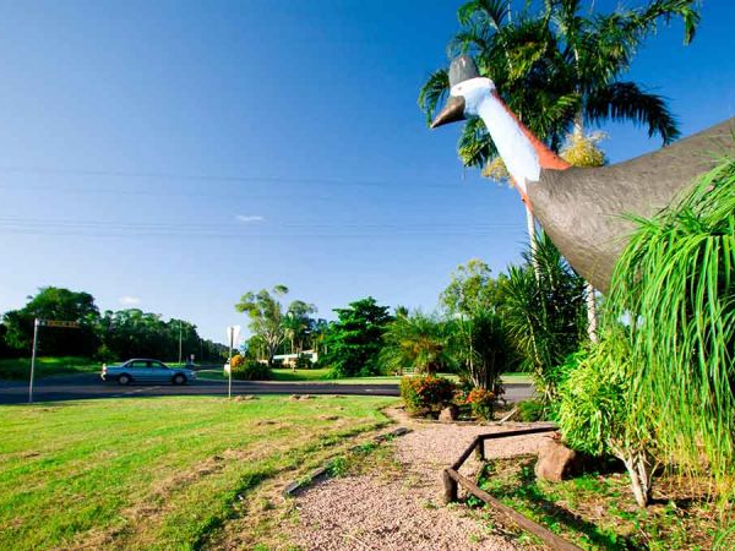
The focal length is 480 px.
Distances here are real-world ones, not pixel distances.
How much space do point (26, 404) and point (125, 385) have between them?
30.7 feet

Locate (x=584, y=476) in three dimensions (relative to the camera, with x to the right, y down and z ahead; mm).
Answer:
(2405, 2226, 5238)

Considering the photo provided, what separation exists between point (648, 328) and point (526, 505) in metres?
3.21

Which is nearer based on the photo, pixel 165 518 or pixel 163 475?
pixel 165 518

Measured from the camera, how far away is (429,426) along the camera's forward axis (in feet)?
31.2

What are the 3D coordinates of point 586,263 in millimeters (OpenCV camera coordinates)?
(1484, -78, 3213)

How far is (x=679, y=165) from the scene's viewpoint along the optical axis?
2851 mm

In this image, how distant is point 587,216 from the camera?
3145mm

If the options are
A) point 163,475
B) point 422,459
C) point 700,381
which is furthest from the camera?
point 422,459

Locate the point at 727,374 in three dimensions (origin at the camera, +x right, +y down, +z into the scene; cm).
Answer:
(136, 37, 178)

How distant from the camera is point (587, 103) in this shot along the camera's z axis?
40.1ft

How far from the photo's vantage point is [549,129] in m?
11.7

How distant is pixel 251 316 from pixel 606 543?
45589 mm

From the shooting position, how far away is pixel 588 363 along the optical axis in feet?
14.4

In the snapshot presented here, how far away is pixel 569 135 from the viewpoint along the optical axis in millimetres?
11918

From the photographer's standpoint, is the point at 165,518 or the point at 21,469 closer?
the point at 165,518

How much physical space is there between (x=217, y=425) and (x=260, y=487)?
464 cm

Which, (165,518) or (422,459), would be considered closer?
(165,518)

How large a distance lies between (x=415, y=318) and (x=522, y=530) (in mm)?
9844

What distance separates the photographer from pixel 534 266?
7.78m

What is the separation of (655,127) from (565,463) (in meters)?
10.5

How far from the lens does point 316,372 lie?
39439 mm

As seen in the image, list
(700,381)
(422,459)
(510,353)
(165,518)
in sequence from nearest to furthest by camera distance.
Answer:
(700,381), (165,518), (422,459), (510,353)
